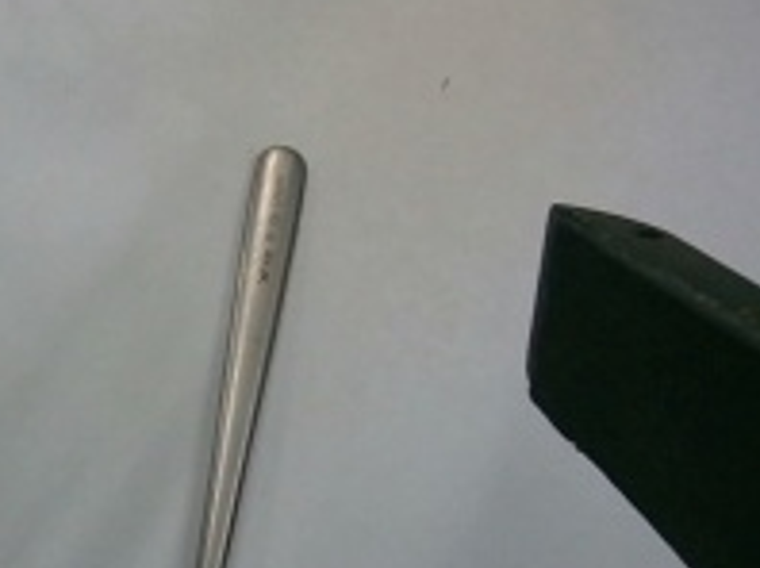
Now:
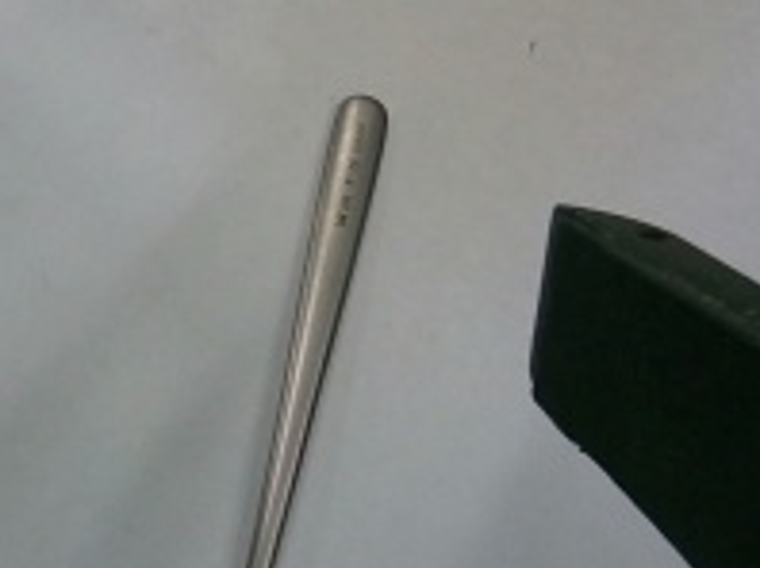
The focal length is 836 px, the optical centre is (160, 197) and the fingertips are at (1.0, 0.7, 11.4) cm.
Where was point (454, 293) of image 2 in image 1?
[378, 342]
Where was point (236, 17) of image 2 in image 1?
[153, 70]
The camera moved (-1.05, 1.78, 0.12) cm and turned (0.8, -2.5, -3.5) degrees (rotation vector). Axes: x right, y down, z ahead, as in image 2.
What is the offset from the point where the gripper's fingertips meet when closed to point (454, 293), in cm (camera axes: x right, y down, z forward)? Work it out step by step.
Same point in image 1: (378, 342)
Lens distortion: small
Without the rotation = (378, 342) rotated by (-0.8, 2.5, 3.5) degrees = (408, 370)
Disparity in y = 370 − 293 = 77 px
Pixels from centre = 370 − 197 = 173 px
Depth = (focal length × move down − pixels from centre × move ahead) ÷ disparity = (836 × 1.78 − 173 × 0.12) ÷ 77 = (1488.08 − 20.76) ÷ 77 = 1467.32 ÷ 77 = 19.1 cm
Right of the camera = (x − centre x) × depth ÷ focal length = (454 − 160) × 19.1 ÷ 836 = 6.7 cm
Down from the camera = (y − centre y) × depth ÷ focal length = (293 − 197) × 19.1 ÷ 836 = 2.2 cm
From the fingertips = (right, down, depth) − fingertips = (6.7, 2.2, 19.1) − (1.0, 0.7, 11.4) = (5.7, 1.5, 7.7) cm
Would the fingertips close on that exact spot? no
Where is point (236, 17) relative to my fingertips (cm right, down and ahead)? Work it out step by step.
Same point in image 1: (153, 70)
Lens distortion: small
Without the rotation = (153, 70) rotated by (-0.8, 2.5, 3.5) degrees = (197, 83)
Disparity in y = 83 − 17 = 66 px
Pixels from centre = 83 − 197 = -114 px
Depth = (focal length × move down − pixels from centre × move ahead) ÷ disparity = (836 × 1.78 − (-114) × 0.12) ÷ 66 = (1488.08 − (-13.68)) ÷ 66 = 1501.76 ÷ 66 = 22.8 cm
Right of the camera = (x − centre x) × depth ÷ focal length = (236 − 160) × 22.8 ÷ 836 = 2.1 cm
Down from the camera = (y − centre y) × depth ÷ focal length = (17 − 197) × 22.8 ÷ 836 = -4.9 cm
From the fingertips = (right, down, depth) − fingertips = (2.1, -4.9, 22.8) − (1.0, 0.7, 11.4) = (1.1, -5.6, 11.4) cm
Would the fingertips close on that exact spot? no
